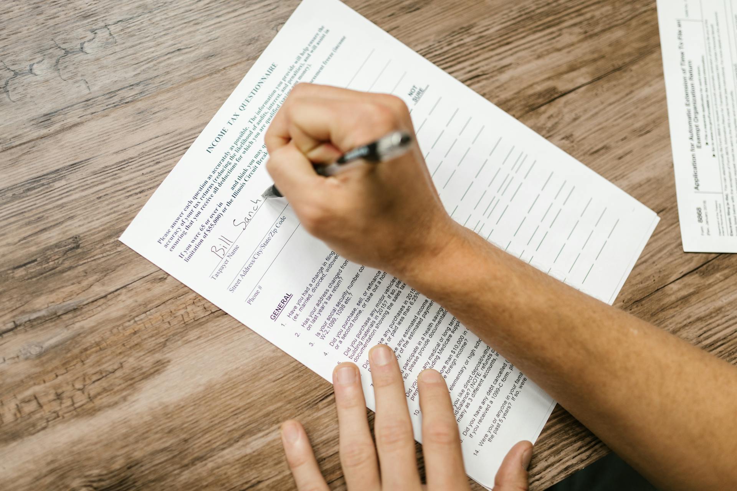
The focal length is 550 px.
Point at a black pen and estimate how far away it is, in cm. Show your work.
Pixel: (359, 153)
Opposite edges: (261, 196), (411, 137)
Apparent size = sqrt((411 - 261)**2 + (196 - 137)**2) = 161 px
Physical size ~ 9.8 cm
Depth = focal length * physical size / apparent size = 550 * 9.8 / 161 = 33.5 cm
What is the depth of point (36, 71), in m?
0.52
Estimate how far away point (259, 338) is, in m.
0.52
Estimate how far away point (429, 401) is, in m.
0.51
